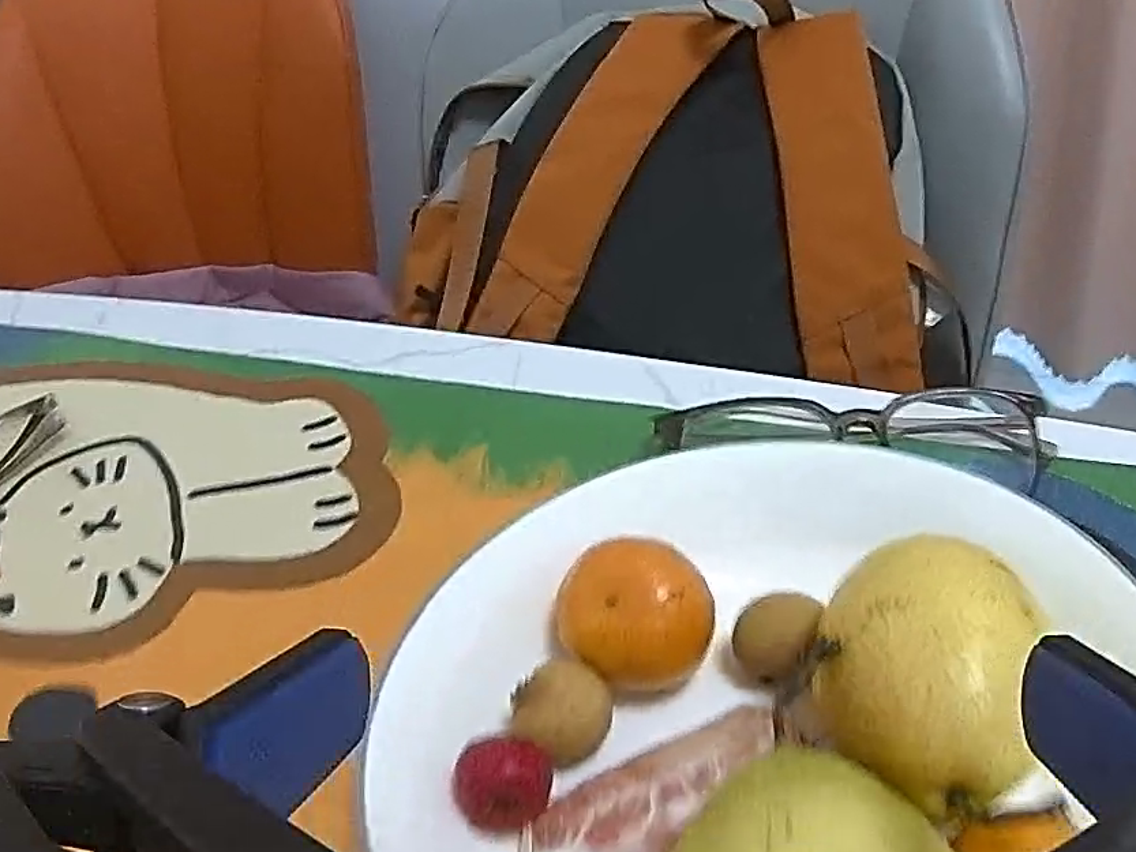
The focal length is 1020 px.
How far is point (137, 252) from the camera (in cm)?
99.7
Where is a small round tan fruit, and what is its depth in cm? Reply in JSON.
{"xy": [561, 710], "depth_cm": 24.6}
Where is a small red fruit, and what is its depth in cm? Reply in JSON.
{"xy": [499, 784], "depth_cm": 22.7}
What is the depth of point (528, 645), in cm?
27.4
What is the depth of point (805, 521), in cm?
30.0
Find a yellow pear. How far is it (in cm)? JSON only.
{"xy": [932, 630], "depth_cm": 21.5}
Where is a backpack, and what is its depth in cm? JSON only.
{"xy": [681, 194], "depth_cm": 62.4}
